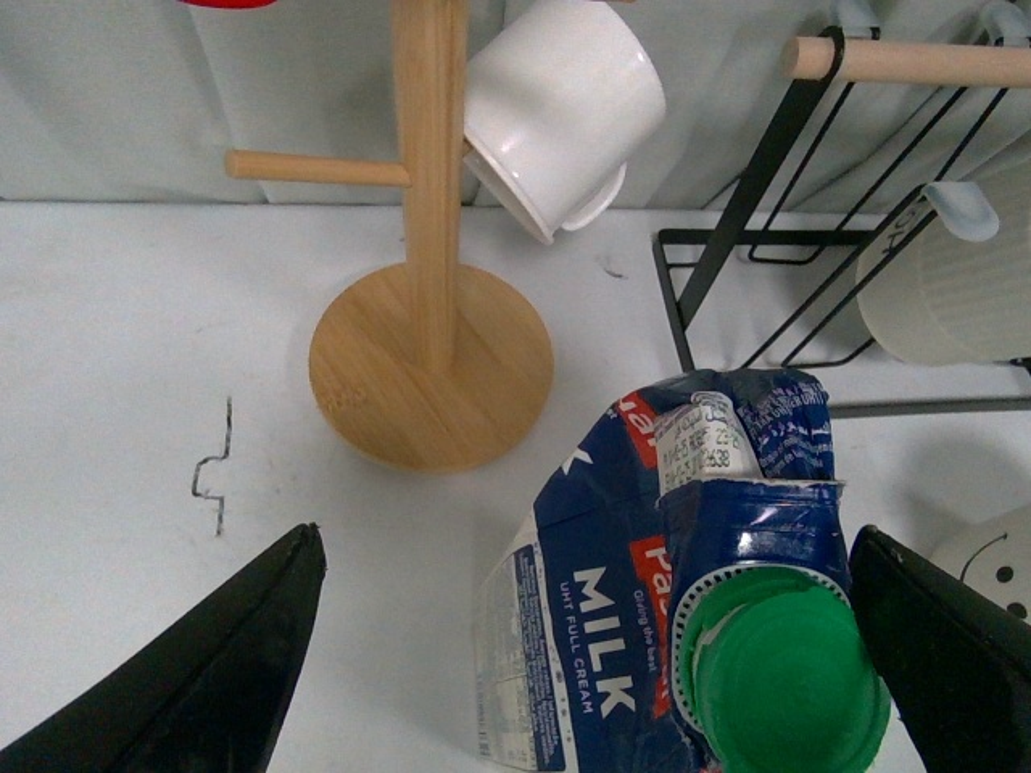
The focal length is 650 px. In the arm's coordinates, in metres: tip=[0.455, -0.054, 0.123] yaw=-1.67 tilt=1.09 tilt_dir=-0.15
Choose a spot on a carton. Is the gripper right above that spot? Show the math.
Carton: at (596, 646)
Going straight down, the gripper lands at: (484, 687)
Offset right in the picture ~ 0.024 m
Offset up in the picture ~ 0.000 m
Picture right, in the arm's axes = (cos(yaw), sin(yaw)) = (cos(-1.67), sin(-1.67)) = (-0.099, -0.995)
Picture up, in the arm's axes = (-sin(yaw), cos(yaw)) = (0.995, -0.099)
Move = offset right * picture right + offset up * picture up = 0.024 * (-0.099, -0.995) + 0.000 * (0.995, -0.099) = (-0.002, -0.024) m
New position = tip + move = (0.455, -0.054) + (-0.002, -0.024) = (0.453, -0.078) m
Length of the move = sqrt((-0.002)**2 + (-0.024)**2) = 0.024 m
Lined up (within 0.02 m)? 0.024 >= 0.02, so no
